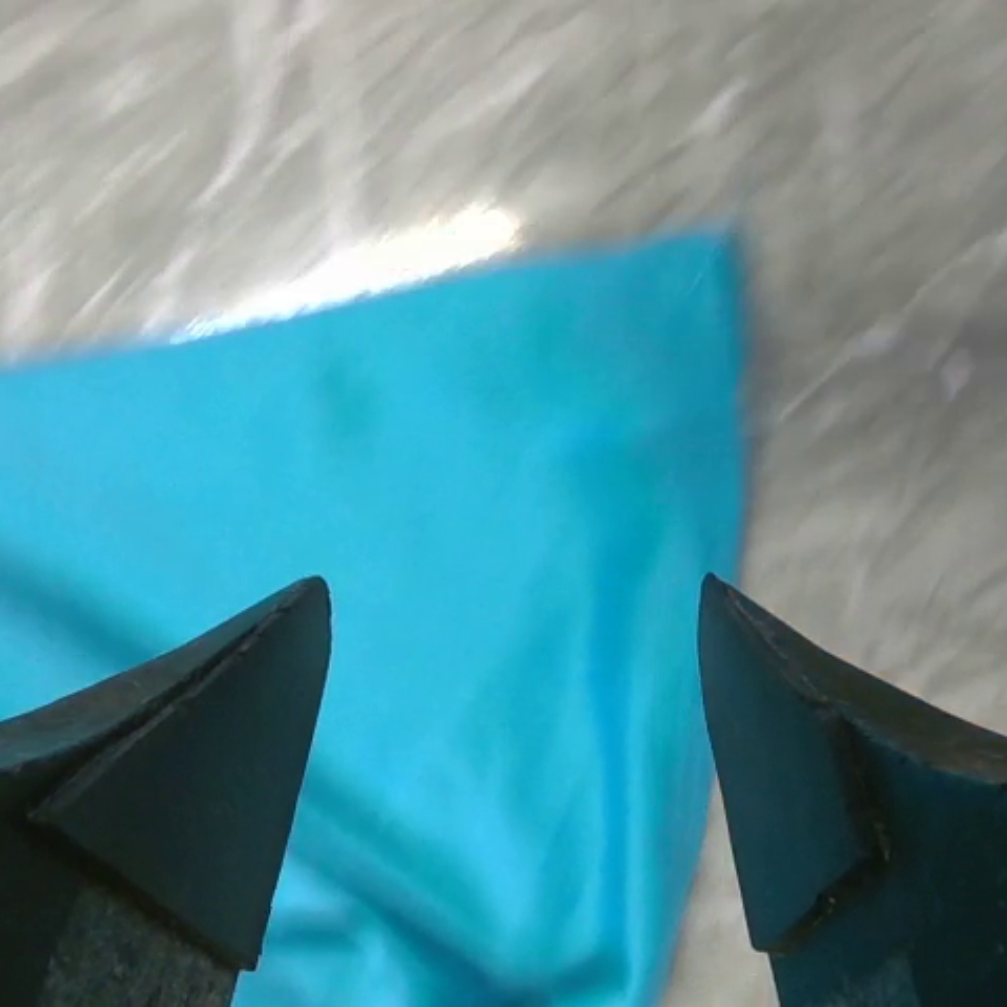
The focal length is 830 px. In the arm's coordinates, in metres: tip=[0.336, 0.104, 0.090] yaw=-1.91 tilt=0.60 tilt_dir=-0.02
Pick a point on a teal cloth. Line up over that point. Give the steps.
Teal cloth: at (502, 452)
Spot straight below the gripper: (585, 480)
Offset right in the image ≈ -0.023 m
Offset up in the image ≈ 0.007 m
Image right, in the arm's axes = (cos(yaw), sin(yaw)) = (cos(-1.91), sin(-1.91)) = (-0.333, -0.943)
Image up, in the arm's axes = (-sin(yaw), cos(yaw)) = (0.943, -0.333)
Move = offset right · image right + offset up · image up = -0.023 · (-0.333, -0.943) + 0.007 · (0.943, -0.333) = (0.014, 0.019) m
New position = tip + move = (0.336, 0.104) + (0.014, 0.019) = (0.350, 0.123) m
Length of the move = √(0.014² + 0.019²) = 0.024 m
Lined up already (within 0.02 m)? 0.024 ≥ 0.02, so no
